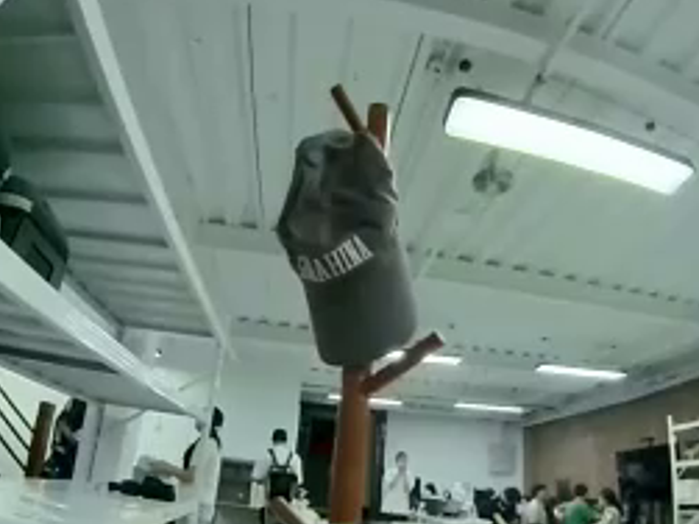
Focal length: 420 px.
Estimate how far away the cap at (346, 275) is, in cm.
42.2
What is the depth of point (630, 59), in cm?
131.3
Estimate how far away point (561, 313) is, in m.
3.707
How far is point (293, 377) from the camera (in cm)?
556.5
